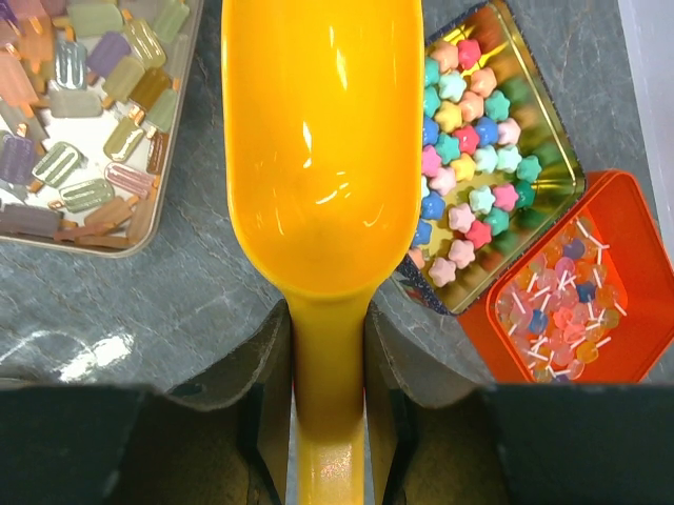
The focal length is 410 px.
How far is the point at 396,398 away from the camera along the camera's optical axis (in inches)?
2.85

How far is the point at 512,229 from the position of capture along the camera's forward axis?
1.171ft

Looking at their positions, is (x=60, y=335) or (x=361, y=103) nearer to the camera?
(x=361, y=103)

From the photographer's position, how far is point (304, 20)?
0.428ft

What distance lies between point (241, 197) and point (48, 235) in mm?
185

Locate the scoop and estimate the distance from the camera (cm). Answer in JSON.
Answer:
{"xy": [316, 147], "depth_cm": 13.6}

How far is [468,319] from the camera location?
34.4 centimetres

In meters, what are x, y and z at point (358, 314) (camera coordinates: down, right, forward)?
(0.018, 0.007, 0.124)

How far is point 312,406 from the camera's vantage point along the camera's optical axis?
126mm

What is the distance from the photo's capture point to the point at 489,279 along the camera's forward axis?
31.8 cm

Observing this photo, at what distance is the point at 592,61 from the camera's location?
0.395 m

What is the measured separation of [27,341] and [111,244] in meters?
0.077

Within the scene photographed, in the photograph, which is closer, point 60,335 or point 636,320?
point 60,335

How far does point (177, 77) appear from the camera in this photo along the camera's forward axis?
0.866ft

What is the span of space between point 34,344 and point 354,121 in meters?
0.243

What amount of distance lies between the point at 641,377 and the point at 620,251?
120 millimetres

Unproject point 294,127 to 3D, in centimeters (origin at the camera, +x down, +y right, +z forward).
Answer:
(-4.1, -1.3, 13.4)

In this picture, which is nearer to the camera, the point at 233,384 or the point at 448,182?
the point at 233,384
